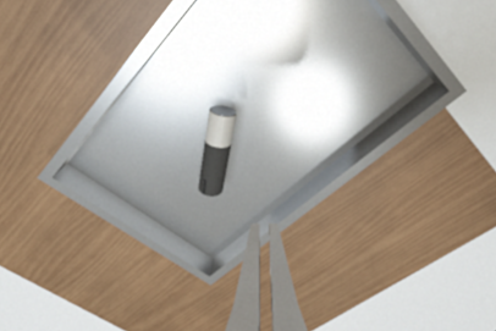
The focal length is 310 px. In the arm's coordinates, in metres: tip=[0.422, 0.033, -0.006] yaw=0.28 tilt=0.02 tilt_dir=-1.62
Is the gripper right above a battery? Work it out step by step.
Battery: pixel (216, 149)
Spot straight below the gripper: (263, 138)
Offset right in the picture ≈ -0.024 m
Offset up in the picture ≈ 0.002 m
Picture right, in the arm's axes = (cos(yaw), sin(yaw)) = (cos(0.28), sin(0.28)) = (0.961, 0.276)
Picture up, in the arm's axes = (-sin(yaw), cos(yaw)) = (-0.276, 0.961)
Move = offset right × picture right + offset up × picture up = -0.024 × (0.961, 0.276) + 0.002 × (-0.276, 0.961) = (-0.024, -0.005) m
Target = tip + move = (0.422, 0.033) + (-0.024, -0.005) = (0.398, 0.028) m
Length of the move = √((-0.024)² + (-0.005)²) = 0.025 m
Lined up (within 0.02 m)? 0.025 ≥ 0.02, so no
